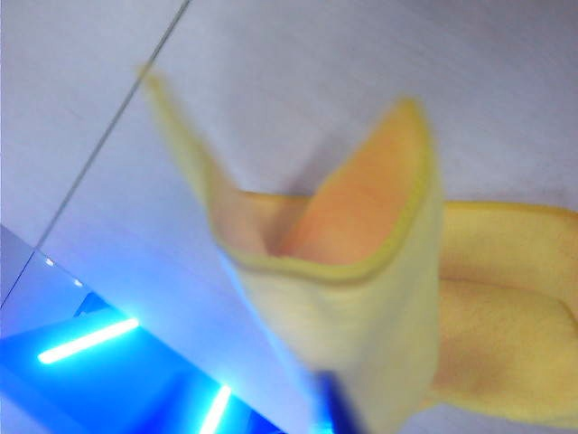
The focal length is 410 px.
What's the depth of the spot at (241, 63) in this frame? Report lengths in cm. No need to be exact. The depth is 26cm.
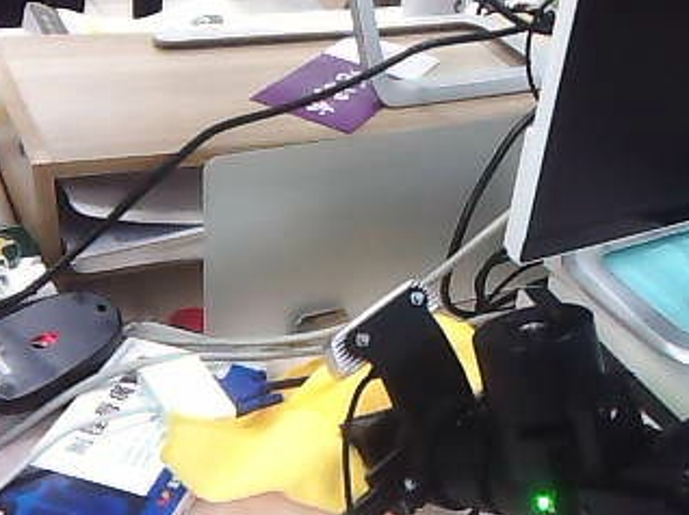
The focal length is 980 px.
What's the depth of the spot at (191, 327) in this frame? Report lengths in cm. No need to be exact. The depth is 73cm.
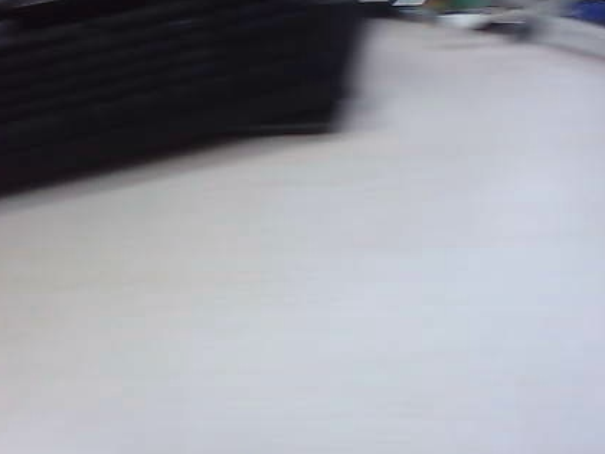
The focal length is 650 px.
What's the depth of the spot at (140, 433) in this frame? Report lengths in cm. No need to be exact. The depth is 25cm.
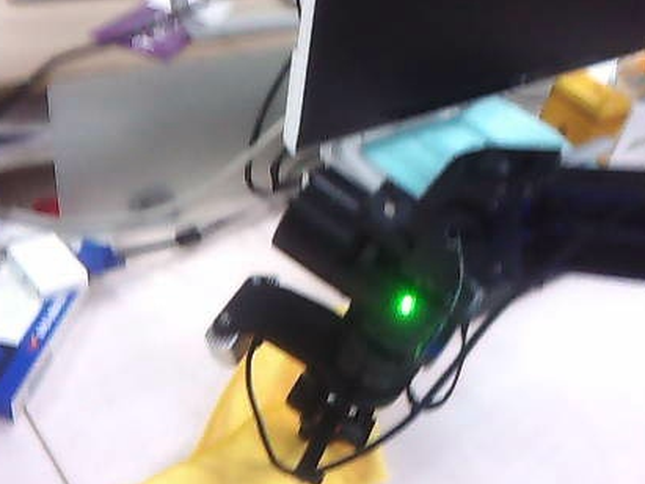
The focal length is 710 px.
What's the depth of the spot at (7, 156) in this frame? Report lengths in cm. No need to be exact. The depth is 67cm.
